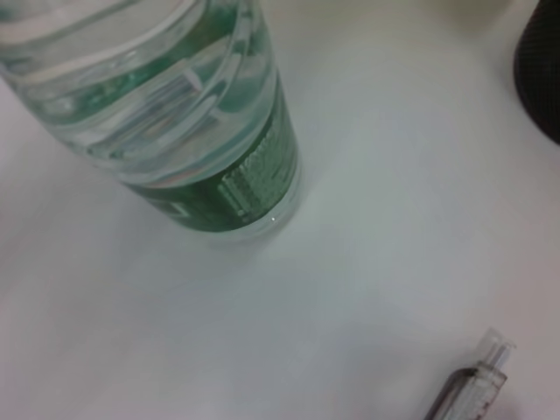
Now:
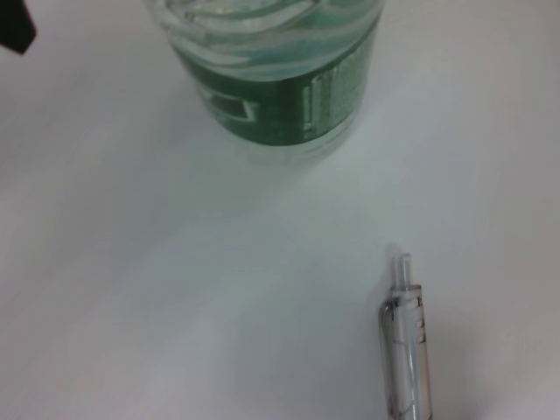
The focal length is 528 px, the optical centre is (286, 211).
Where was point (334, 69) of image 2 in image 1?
[240, 167]
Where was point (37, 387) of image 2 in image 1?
out of view
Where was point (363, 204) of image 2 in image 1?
[318, 271]
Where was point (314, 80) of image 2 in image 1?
[224, 179]
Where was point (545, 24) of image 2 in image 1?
[463, 81]
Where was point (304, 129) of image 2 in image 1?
[239, 215]
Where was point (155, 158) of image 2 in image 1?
[124, 255]
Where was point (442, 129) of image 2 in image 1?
[381, 191]
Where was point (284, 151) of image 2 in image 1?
[232, 235]
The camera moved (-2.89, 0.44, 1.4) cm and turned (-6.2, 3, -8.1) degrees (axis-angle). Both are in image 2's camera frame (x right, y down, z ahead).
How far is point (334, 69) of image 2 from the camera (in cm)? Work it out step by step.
Same point in image 1: (240, 167)
Lens distortion: small
With the camera's turn undone = (240, 167) rotated by (6.2, -3, 8.1) degrees = (222, 100)
Parallax in x = 222 - 334 = -112 px
Pixels from centre = 222 - 286 = -64 px
Depth = (focal length * move right - pixels from centre * move ahead) / parallax = (528 * (-2.89) - (-64) * 1.4) / (-112) = (-1525.92 - (-89.6)) / (-112) = -1436.32 / (-112) = 12.8 cm
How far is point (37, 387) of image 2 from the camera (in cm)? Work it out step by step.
Same point in image 1: out of view, so can't triangulate
Depth by eye ≈ 19.1 cm
